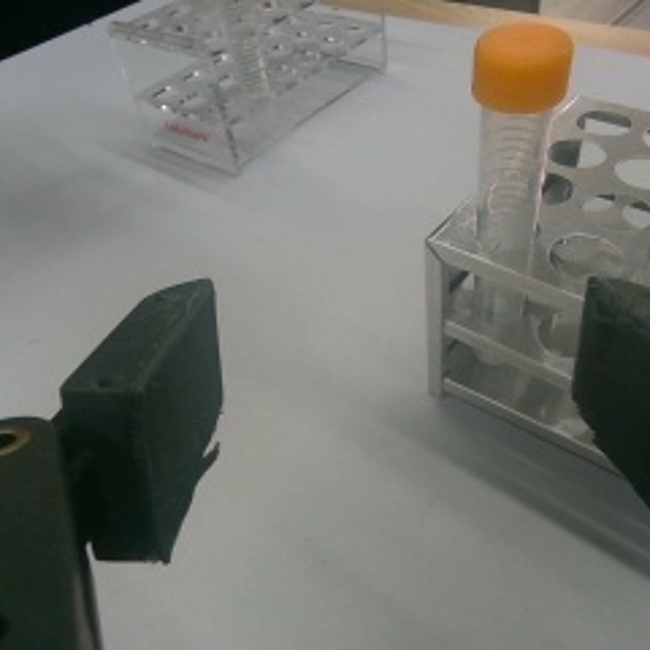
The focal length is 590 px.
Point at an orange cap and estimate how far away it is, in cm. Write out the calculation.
Location: (524, 52)
Opposite edges: (475, 67), (570, 67)
Apparent size = 570 - 475 = 95 px
Physical size ≈ 2.0 cm
Depth = focal length * physical size / apparent size = 590 * 2.0 / 95 = 12.4 cm
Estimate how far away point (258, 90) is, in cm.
33.0
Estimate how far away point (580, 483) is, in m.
0.19
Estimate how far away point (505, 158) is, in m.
0.14
